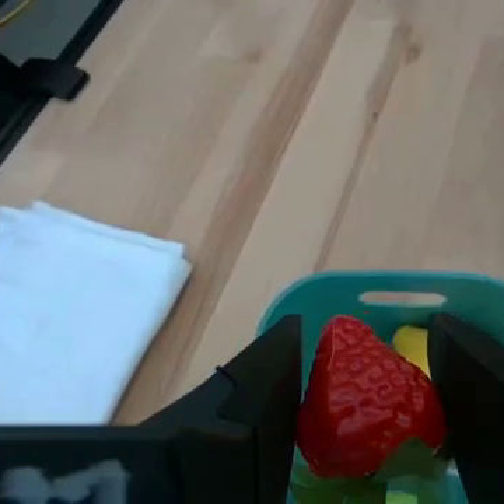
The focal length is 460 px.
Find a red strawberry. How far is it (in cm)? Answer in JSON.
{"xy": [370, 406], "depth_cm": 8.4}
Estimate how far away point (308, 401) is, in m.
0.090
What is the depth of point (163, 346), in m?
0.228
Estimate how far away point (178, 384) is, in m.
0.218
